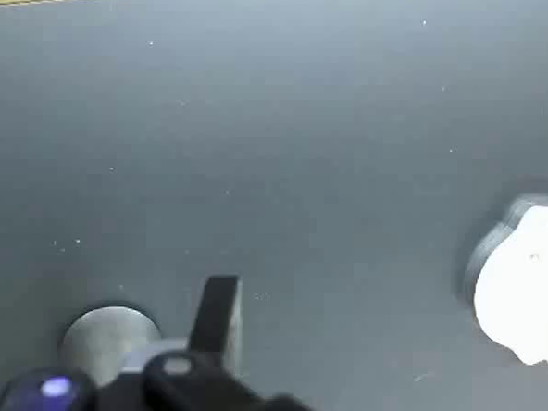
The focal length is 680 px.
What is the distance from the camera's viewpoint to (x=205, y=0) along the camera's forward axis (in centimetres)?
60.6

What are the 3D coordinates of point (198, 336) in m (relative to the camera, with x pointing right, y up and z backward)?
(-0.014, -0.025, -0.127)

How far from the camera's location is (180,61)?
61.3cm

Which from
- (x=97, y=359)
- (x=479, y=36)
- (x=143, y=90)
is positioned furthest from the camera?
(x=479, y=36)

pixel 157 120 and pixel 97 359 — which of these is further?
pixel 157 120

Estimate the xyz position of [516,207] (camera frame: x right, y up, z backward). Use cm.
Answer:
(26.8, -0.3, -74.3)

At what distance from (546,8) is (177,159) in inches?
15.91

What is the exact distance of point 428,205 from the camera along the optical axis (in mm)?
714

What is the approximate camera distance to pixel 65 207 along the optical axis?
2.038 ft

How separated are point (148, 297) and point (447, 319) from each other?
33.5 cm

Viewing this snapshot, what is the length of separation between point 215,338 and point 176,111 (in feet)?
1.689

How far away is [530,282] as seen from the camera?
759 millimetres

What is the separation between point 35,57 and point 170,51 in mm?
113

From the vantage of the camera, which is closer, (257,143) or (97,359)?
(97,359)

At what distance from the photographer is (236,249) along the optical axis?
672mm

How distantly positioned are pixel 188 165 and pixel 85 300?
6.36 inches

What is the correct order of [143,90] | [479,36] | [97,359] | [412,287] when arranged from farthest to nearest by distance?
[412,287]
[479,36]
[143,90]
[97,359]

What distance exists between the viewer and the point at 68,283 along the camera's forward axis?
2.100 feet

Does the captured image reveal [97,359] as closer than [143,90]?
Yes

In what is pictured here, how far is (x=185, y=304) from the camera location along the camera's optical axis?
2.213 feet

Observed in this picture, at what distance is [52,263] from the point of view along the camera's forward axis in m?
0.631

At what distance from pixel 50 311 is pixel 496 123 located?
48.6cm

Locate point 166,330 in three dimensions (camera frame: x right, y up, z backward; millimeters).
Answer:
(-107, -124, -677)
